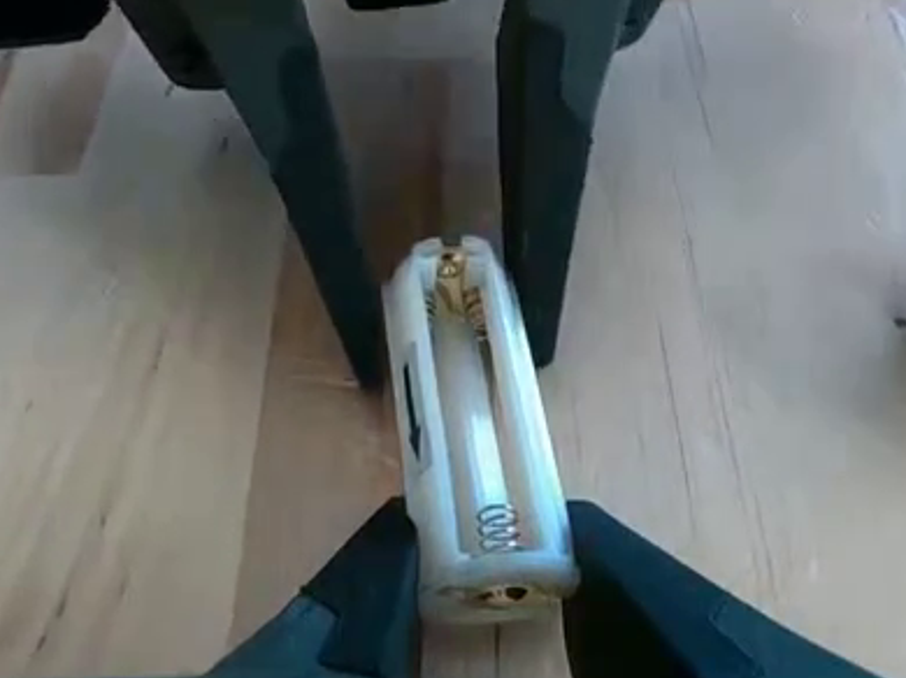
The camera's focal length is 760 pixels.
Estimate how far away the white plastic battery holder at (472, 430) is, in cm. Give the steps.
True size ~ 1.9 cm
Opposite edges: (399, 439), (544, 419)
Size in the image = sqrt((544 - 399)**2 + (439 - 419)**2) = 146 px
Distance = focal length * true size / size in the image = 760 * 1.9 / 146 = 9.9 cm
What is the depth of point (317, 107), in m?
0.107
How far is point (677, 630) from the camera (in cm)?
6.8
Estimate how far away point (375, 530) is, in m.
0.095
